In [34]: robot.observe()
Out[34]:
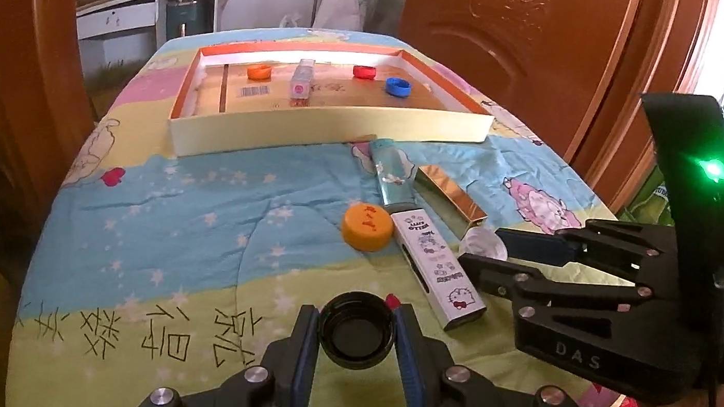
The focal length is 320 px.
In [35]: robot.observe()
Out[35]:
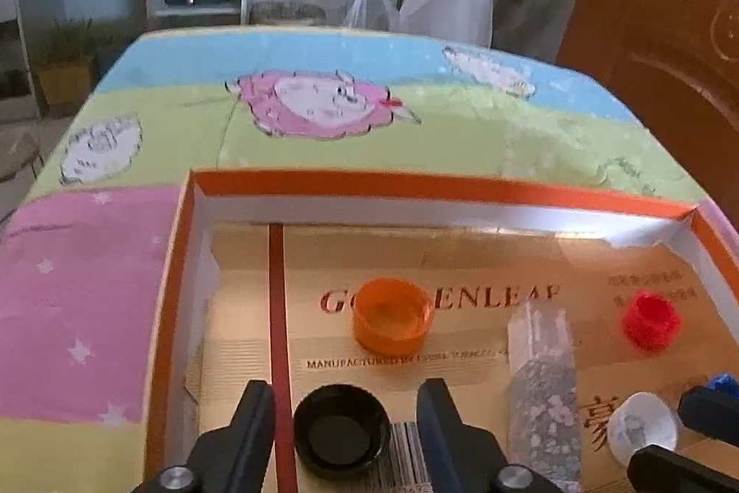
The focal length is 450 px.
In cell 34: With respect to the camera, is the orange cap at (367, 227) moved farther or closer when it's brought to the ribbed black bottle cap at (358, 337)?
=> closer
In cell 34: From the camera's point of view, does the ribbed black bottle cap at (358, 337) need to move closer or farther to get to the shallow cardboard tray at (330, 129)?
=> farther
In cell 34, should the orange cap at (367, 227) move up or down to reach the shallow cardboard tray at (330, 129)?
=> up
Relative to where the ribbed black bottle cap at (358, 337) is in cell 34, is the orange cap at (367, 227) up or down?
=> up
